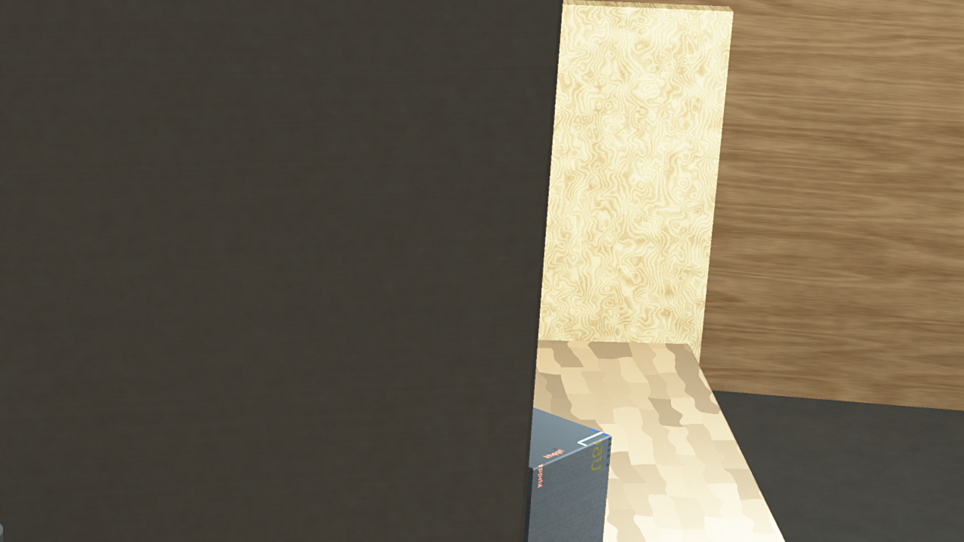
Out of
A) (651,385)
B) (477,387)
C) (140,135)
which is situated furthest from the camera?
(651,385)

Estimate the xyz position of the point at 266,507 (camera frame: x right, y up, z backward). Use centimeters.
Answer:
(-10.2, -11.3, -115.0)

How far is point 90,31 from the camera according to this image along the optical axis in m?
1.05

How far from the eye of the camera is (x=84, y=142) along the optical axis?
106.4 centimetres

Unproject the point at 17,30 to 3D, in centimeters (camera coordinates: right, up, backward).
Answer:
(-20.0, 10.4, -103.9)

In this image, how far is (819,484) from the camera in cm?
403.8

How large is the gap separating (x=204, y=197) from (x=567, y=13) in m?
1.01

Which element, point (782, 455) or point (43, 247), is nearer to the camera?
point (43, 247)

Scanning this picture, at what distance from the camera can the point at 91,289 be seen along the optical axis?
1087 millimetres

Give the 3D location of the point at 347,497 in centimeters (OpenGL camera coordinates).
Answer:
(-6.5, -10.9, -116.1)

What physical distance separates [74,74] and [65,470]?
188 mm

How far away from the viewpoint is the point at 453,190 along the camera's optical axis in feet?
3.69

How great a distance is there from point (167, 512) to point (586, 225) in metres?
1.03

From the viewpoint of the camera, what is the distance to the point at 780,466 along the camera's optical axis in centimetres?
410.1

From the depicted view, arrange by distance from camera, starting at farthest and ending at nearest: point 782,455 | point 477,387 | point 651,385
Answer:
point 782,455, point 651,385, point 477,387

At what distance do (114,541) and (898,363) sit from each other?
11.097 feet

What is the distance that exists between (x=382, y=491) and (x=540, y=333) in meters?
0.99

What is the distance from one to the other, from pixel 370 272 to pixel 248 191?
0.237 ft

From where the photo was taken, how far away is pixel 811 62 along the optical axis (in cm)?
421.8

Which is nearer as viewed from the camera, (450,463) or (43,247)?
(43,247)

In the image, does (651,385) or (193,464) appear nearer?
(193,464)

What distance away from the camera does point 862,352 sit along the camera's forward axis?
4381 mm

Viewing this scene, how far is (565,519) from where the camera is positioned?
4.498ft
